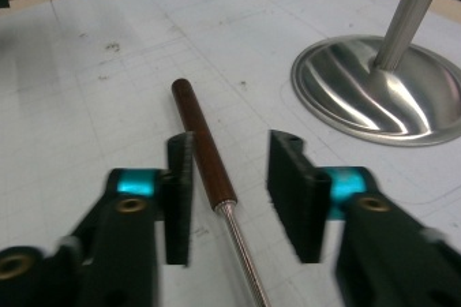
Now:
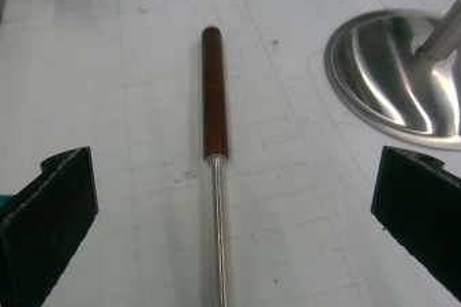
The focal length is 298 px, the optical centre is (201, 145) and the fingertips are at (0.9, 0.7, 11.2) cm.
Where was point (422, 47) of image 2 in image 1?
[375, 60]
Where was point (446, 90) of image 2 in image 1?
[404, 95]
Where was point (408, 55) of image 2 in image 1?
[361, 72]
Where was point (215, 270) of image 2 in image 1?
out of view
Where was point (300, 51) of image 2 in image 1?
[269, 86]
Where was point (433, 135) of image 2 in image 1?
[408, 135]
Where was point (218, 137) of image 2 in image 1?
[222, 183]
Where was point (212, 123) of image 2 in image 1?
[211, 170]
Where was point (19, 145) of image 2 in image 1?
out of view
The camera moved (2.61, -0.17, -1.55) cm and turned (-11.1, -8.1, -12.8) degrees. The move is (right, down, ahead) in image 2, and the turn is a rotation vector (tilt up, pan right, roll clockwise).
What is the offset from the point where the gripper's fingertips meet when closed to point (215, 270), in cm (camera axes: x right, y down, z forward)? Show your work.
Same point in image 1: out of view, so can't triangulate
Depth by eye: about 17.3 cm
Right of the camera = (x - centre x) * depth / focal length = (215 - 201) * 17.3 / 298 = 0.8 cm
Down from the camera = (y - centre y) * depth / focal length = (270 - 145) * 17.3 / 298 = 7.3 cm
Offset = (right, down, depth) - fingertips = (0.8, 7.3, 17.3) - (0.9, 0.7, 11.2) = (-0.1, 6.6, 6.1) cm
Would the fingertips close on that exact spot? no
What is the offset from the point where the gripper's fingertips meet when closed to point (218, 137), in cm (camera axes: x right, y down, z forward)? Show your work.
Same point in image 1: (222, 183)
Lens distortion: small
Without the rotation = (222, 183) rotated by (11.1, 8.1, 12.8) degrees = (262, 134)
Shift in x = 262 - 218 = 44 px
Pixels from centre = 262 - 201 = 61 px
Depth = (focal length * move right - pixels from centre * move ahead) / shift = (298 * 2.61 - 61 * (-1.55)) / 44 = (777.78 - (-94.55)) / 44 = 872.33 / 44 = 19.8 cm
Right of the camera = (x - centre x) * depth / focal length = (218 - 201) * 19.8 / 298 = 1.1 cm
Down from the camera = (y - centre y) * depth / focal length = (137 - 145) * 19.8 / 298 = -0.5 cm
Offset = (right, down, depth) - fingertips = (1.1, -0.5, 19.8) - (0.9, 0.7, 11.2) = (0.2, -1.2, 8.6) cm
Would the fingertips close on that exact spot? no
